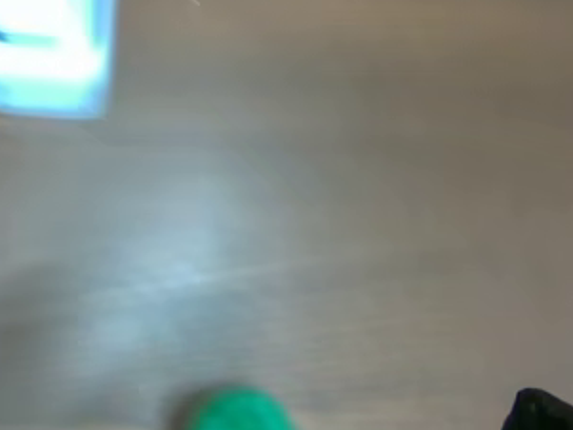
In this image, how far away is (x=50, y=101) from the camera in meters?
0.432

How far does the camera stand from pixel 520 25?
60.3 cm

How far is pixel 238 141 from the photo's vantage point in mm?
488

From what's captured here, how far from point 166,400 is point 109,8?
0.304 metres

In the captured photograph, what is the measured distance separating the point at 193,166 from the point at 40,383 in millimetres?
191

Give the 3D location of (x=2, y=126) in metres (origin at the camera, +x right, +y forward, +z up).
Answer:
(-0.208, 0.430, 0.065)

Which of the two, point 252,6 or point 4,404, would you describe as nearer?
point 4,404

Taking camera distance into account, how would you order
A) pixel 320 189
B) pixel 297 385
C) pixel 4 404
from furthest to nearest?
pixel 320 189
pixel 297 385
pixel 4 404

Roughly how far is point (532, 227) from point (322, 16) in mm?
254

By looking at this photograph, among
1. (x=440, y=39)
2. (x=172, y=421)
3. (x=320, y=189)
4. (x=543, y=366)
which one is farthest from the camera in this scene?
(x=440, y=39)

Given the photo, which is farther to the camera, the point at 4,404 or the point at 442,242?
the point at 442,242

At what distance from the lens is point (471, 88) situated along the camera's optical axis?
570mm

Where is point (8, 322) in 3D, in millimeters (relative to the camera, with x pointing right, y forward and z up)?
(-191, 406, -74)

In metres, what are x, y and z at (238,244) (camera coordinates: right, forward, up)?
(-0.037, 0.471, -0.022)

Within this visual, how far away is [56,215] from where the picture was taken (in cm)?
43.0

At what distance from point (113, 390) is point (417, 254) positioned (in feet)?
0.857

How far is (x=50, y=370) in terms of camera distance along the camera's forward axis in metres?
0.409

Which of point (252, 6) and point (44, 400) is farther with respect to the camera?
point (252, 6)

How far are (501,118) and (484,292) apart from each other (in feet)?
0.513

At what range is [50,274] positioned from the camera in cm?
42.1

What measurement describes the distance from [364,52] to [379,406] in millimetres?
290

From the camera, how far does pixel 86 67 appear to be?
403 millimetres

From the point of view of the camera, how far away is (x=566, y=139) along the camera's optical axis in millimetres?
591
